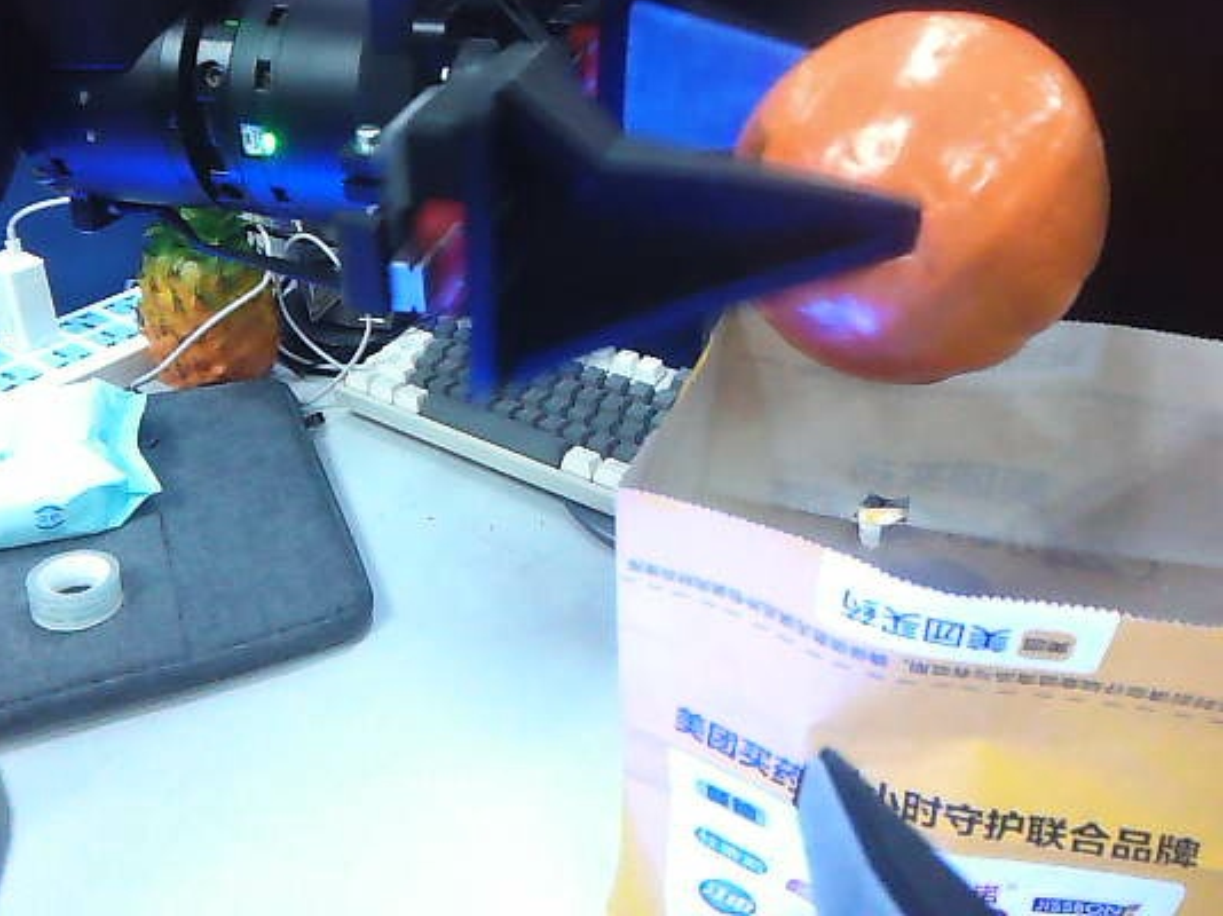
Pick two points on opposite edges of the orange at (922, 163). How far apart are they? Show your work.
Physical size ≈ 7.7 cm
Opposite edges: (900, 12), (954, 375)
Apparent size = √((954 − 900)² + (375 − 12)²) = 367 px
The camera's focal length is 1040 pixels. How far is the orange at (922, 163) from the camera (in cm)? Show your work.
Distance from the camera = focal length × physical size / apparent size = 1040 × 7.7 / 367 = 21.8 cm
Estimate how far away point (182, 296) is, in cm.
74.7
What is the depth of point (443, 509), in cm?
68.1
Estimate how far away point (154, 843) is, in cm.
46.5
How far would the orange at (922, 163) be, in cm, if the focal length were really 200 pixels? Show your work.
Distance from the camera = focal length × physical size / apparent size = 200 × 7.7 / 367 = 4.2 cm
